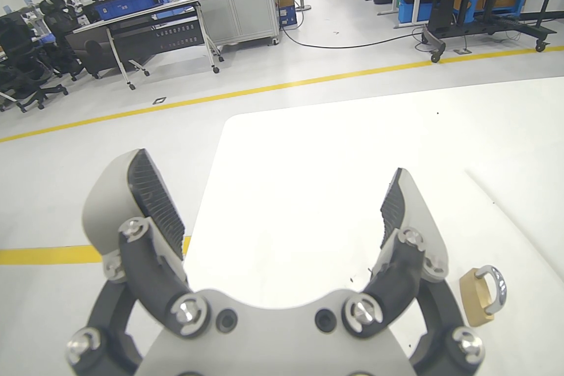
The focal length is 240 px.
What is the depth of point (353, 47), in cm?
259.8
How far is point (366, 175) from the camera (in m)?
0.344
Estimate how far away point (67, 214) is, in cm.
143.3
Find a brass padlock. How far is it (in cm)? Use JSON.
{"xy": [479, 307], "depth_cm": 19.2}
